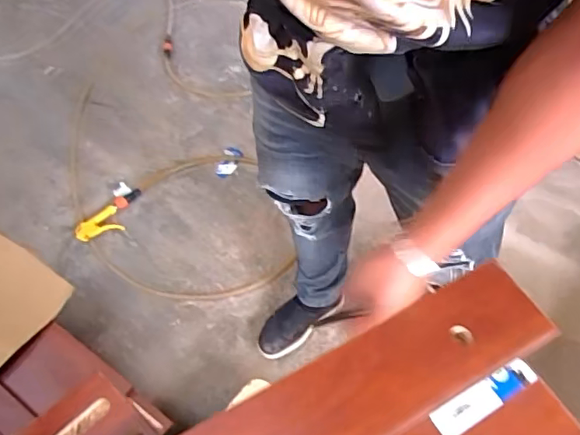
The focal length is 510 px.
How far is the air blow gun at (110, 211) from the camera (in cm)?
139.7
